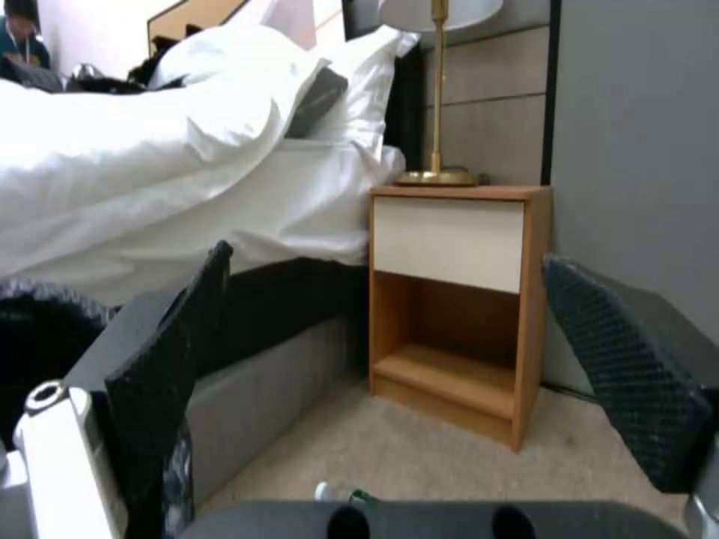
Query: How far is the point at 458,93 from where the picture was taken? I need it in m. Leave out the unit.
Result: 1.070
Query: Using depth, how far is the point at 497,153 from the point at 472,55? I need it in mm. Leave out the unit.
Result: 221
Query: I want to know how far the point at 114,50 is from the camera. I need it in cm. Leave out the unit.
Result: 237.8
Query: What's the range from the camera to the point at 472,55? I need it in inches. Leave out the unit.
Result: 40.7
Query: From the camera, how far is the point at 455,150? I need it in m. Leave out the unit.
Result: 1.098
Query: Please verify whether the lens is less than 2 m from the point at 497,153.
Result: yes
